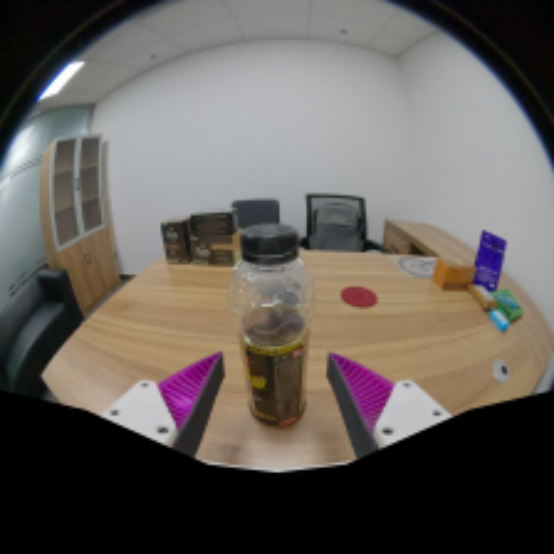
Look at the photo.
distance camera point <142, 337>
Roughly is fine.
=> 0.35 metres.
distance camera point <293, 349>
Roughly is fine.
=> 0.17 metres.
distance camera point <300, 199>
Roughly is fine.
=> 1.73 metres.
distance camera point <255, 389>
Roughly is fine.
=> 0.19 metres.
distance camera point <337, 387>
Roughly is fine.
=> 0.12 metres.
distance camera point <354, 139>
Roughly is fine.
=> 1.47 metres.
